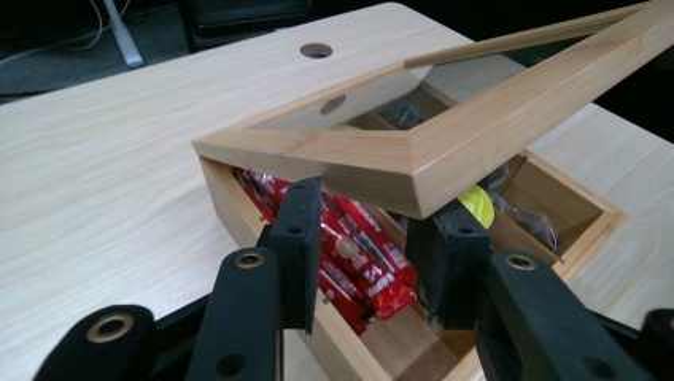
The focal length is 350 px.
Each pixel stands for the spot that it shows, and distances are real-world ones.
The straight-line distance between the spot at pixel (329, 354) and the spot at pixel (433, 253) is 0.144 metres.
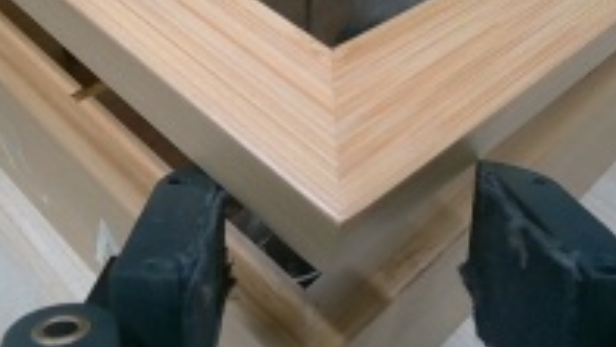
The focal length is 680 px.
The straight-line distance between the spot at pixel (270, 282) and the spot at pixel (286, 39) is 0.041 metres.
